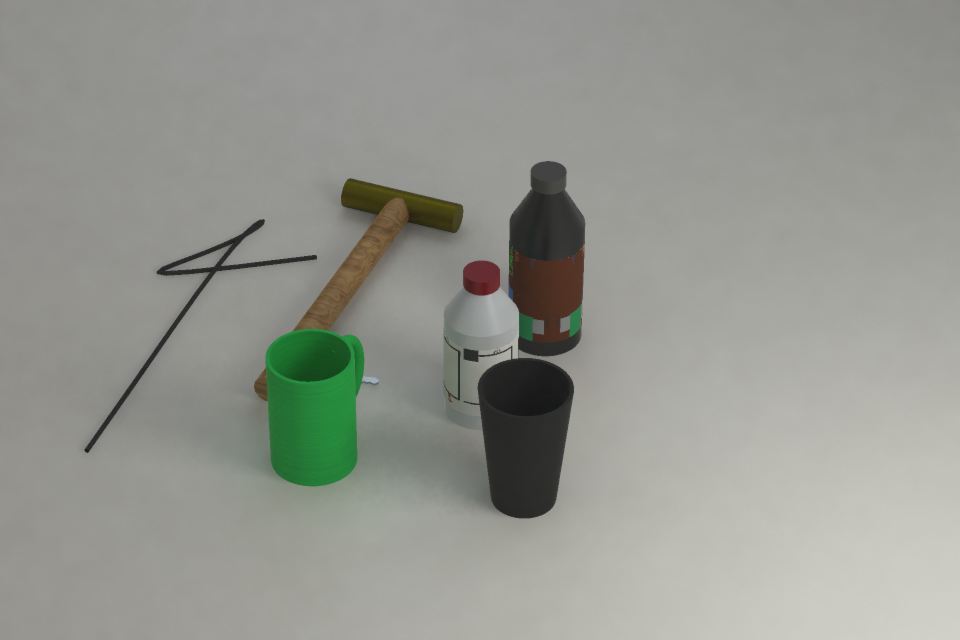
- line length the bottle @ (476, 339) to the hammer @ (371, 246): 0.8 ft
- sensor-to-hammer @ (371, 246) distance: 8.2 ft
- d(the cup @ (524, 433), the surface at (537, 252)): 0.7 ft
